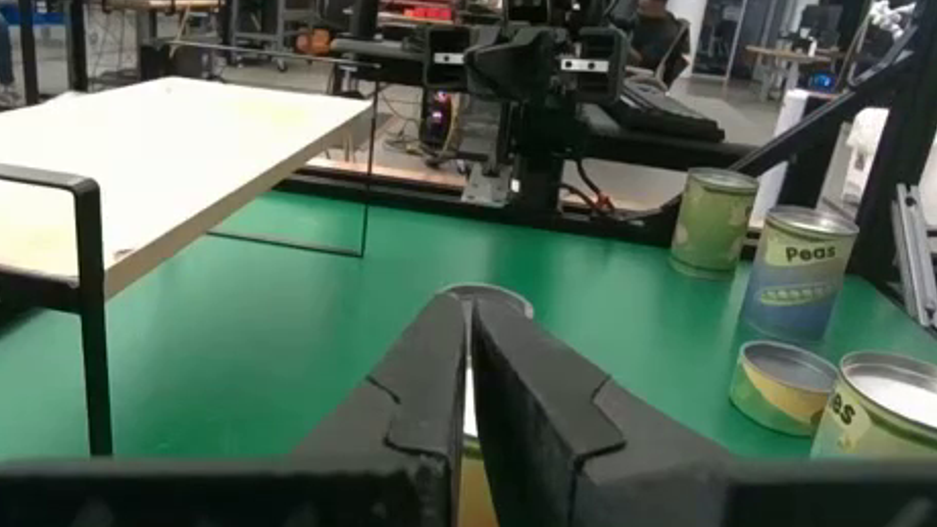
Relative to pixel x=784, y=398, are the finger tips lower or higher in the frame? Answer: The finger tips are higher in the frame.
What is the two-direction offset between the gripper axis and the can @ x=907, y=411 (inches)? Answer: Adjust 8.4 inches to the right and 5.2 inches down.
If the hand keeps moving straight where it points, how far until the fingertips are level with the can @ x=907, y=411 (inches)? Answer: Still 5.9 inches.
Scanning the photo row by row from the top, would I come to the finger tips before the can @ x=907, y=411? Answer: Yes.
